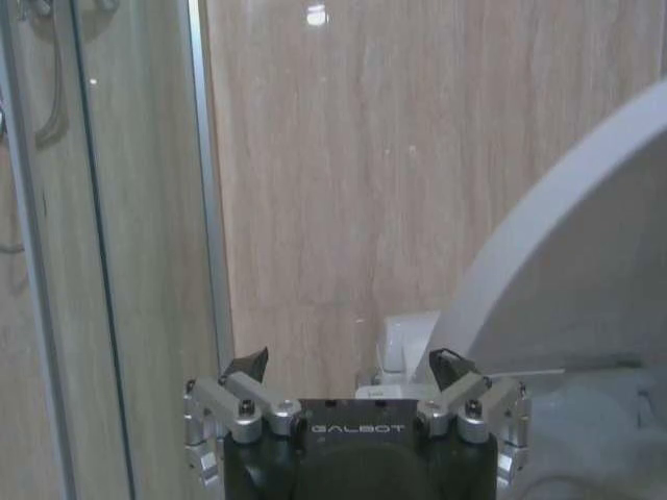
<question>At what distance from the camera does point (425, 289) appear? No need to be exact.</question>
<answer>I'd say 0.84m.</answer>
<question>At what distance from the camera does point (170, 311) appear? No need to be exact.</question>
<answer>I'd say 0.65m.</answer>
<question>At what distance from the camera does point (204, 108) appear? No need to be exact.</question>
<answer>I'd say 0.77m.</answer>
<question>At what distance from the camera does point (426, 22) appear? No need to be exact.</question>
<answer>I'd say 0.77m.</answer>
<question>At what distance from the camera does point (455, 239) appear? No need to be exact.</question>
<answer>I'd say 0.83m.</answer>
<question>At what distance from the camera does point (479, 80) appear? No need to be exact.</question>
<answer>I'd say 0.78m.</answer>
